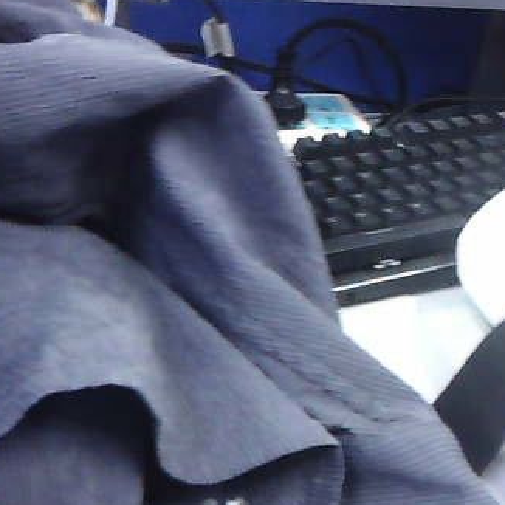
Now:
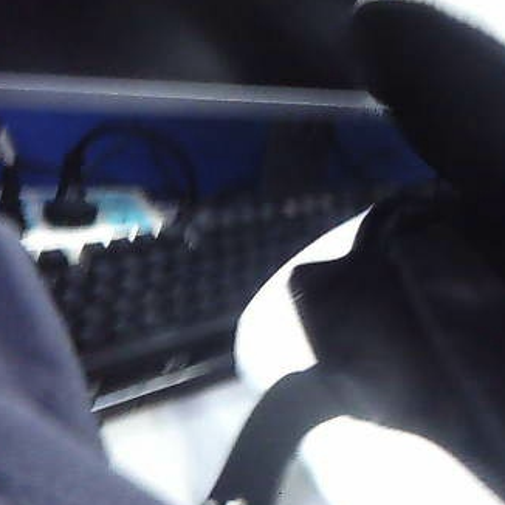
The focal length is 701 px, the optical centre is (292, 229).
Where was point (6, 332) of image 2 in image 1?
[254, 198]
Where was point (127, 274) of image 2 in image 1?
[339, 170]
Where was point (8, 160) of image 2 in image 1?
[227, 50]
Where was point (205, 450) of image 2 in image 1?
[418, 349]
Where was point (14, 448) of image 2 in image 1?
[262, 311]
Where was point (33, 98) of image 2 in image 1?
out of view
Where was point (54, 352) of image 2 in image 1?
[299, 222]
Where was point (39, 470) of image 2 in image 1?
[285, 335]
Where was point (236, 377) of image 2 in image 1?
[448, 281]
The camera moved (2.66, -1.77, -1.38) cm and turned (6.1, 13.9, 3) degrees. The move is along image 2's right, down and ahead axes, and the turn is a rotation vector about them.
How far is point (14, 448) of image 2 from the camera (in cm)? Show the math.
Same point in image 1: (262, 311)
Lens distortion: small
With the camera's turn undone = (262, 311) rotated by (-6.1, -13.9, -3) degrees = (91, 399)
Disparity in x = 91 − 14 = 77 px
Pixels from centre = 91 − 292 = -201 px
Depth = (focal length × move right − pixels from centre × move ahead) ÷ disparity = (701 × 2.66 − (-201) × (-1.38)) ÷ 77 = (1864.66 − 277.38) ÷ 77 = 1587.28 ÷ 77 = 20.6 cm
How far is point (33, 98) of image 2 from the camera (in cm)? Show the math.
Same point in image 1: out of view, so can't triangulate
Estimated depth ≈ 43.9 cm
